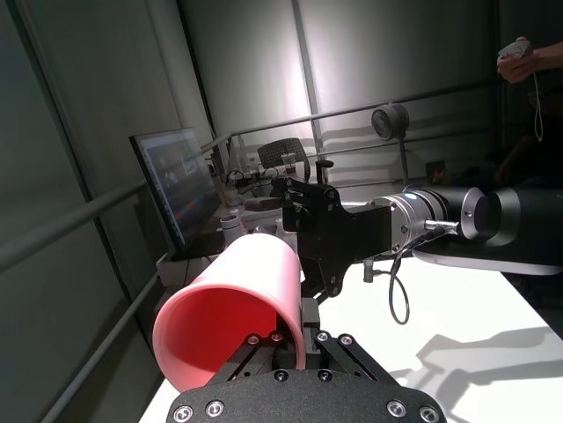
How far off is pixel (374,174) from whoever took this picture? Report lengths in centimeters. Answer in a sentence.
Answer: The camera is separated from pixel (374,174) by 324.1 centimeters.
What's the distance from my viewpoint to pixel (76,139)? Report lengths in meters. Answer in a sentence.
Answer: In camera coordinates, pixel (76,139) has a depth of 1.246 meters.
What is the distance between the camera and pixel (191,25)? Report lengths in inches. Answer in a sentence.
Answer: Pixel (191,25) lies at roughly 120.5 inches from the camera.
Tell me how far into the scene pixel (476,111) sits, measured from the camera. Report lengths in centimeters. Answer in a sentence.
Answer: In camera coordinates, pixel (476,111) has a depth of 288.1 centimeters.
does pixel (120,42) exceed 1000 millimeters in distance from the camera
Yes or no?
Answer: Yes
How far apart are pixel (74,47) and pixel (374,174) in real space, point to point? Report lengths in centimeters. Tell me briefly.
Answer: Straight-line distance, pixel (74,47) to pixel (374,174): 257.1 centimeters.
